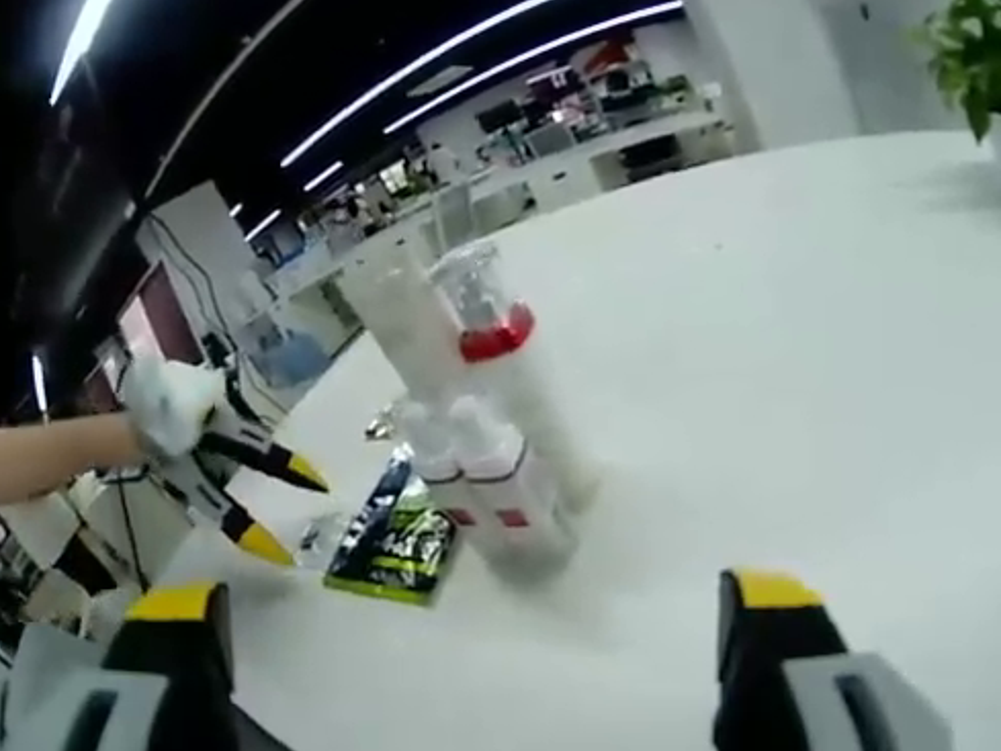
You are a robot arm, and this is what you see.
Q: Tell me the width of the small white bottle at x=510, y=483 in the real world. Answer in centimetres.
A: 3.6 cm
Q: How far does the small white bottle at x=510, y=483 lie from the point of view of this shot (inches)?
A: 7.9 in
